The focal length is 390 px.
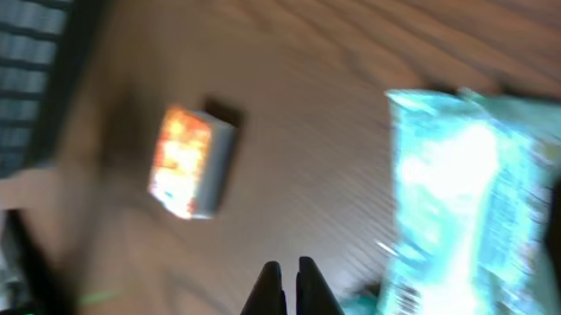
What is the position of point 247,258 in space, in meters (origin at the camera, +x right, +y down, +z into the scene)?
(-0.023, 0.070, 0.269)

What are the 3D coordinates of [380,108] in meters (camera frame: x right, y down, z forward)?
(0.055, -0.027, 0.213)

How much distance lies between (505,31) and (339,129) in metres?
0.10

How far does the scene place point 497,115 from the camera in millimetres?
153

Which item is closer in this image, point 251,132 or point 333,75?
point 333,75

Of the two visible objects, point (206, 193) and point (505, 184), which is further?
point (206, 193)

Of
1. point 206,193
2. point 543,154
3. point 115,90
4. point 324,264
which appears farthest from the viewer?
point 115,90

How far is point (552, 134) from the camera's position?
0.15 m

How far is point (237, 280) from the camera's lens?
0.897 feet

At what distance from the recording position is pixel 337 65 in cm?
23.1

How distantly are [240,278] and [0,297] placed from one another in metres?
0.41

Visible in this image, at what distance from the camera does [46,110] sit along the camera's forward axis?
1.449 feet

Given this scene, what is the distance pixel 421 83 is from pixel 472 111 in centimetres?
4.5

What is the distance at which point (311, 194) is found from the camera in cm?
23.8

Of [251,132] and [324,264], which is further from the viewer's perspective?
[251,132]

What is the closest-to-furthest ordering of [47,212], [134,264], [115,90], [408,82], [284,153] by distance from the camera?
[408,82]
[284,153]
[134,264]
[115,90]
[47,212]

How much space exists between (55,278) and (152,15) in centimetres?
33.9

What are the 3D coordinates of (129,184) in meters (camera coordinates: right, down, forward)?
(-0.146, 0.026, 0.371)

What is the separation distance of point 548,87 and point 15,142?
1.647ft

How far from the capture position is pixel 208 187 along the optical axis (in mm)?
280

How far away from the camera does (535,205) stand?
144mm

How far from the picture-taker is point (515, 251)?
14.6 cm

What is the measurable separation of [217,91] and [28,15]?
22.7cm
